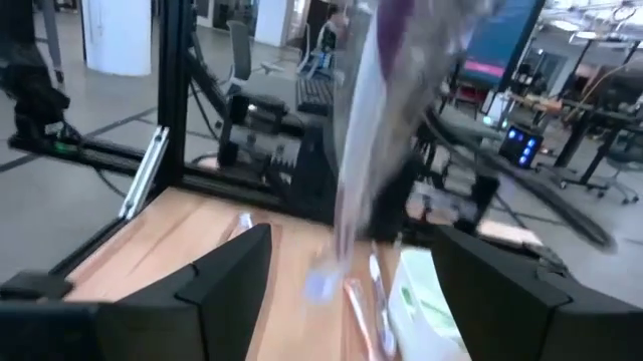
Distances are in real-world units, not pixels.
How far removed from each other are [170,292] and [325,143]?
14.4 cm

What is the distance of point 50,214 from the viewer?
67.16 inches

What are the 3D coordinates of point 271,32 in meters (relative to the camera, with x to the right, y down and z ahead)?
(-0.730, -2.179, 4.743)

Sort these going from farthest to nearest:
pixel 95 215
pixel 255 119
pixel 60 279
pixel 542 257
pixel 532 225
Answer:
pixel 532 225 > pixel 95 215 > pixel 542 257 > pixel 60 279 > pixel 255 119

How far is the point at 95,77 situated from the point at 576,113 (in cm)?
571.4

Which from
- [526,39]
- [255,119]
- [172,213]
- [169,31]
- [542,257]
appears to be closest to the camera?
[255,119]

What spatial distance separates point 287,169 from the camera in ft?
0.721

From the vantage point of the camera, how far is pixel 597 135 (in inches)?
159.89

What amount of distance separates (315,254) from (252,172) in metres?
0.300

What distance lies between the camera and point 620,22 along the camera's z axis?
3.558 metres

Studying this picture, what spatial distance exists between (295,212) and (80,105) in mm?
3291

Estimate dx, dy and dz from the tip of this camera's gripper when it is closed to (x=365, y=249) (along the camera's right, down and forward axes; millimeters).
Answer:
(61, 94, 432)

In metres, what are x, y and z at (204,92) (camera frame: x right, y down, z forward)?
(-0.184, -0.139, 0.509)

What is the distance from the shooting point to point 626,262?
8.670 ft

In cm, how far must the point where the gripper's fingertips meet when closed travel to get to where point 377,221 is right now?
9.8

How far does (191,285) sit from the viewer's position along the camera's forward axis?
0.064 metres

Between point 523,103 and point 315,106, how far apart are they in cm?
413.5

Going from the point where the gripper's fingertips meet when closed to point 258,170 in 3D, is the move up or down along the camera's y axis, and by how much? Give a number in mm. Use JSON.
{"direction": "up", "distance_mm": 26}

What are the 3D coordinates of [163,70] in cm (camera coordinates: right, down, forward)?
(-23.9, -16.7, 48.8)

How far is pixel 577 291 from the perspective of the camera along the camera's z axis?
0.063 m

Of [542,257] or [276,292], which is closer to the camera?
[276,292]

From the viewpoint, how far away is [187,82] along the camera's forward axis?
503mm

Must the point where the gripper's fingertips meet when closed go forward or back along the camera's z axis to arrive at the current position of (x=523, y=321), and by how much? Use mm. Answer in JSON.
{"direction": "back", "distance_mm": 44}

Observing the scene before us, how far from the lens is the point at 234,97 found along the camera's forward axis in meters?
0.210

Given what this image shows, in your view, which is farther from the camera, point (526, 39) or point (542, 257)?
point (526, 39)

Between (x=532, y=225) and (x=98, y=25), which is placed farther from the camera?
(x=98, y=25)

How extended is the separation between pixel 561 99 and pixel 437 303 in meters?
4.687
